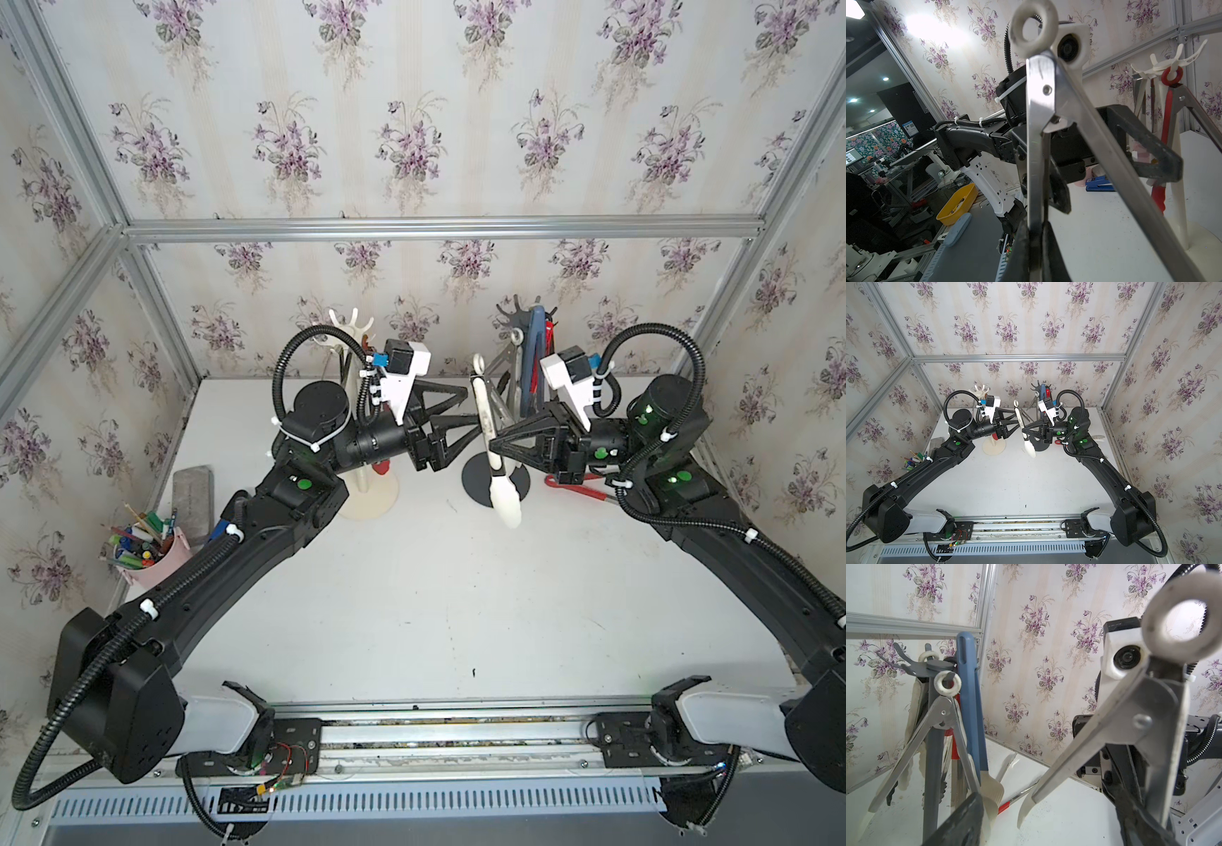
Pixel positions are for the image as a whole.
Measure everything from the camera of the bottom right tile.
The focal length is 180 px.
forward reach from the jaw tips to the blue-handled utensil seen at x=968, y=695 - 4 inches
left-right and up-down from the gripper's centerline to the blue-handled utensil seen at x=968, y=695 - Left by 4 inches, up by 0 inches
